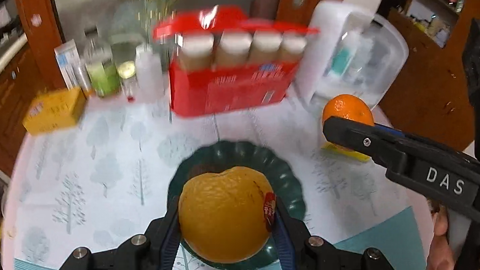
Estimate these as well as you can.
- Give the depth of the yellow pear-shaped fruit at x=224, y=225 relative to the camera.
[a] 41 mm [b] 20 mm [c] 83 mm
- [c] 83 mm
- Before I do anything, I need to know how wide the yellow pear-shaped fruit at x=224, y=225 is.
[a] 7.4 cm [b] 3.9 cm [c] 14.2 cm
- [b] 3.9 cm
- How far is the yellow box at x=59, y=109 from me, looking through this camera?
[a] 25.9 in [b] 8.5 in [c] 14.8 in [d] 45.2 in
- [c] 14.8 in
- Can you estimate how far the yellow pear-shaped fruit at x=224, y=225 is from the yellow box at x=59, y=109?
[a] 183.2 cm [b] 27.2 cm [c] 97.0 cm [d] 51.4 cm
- [d] 51.4 cm
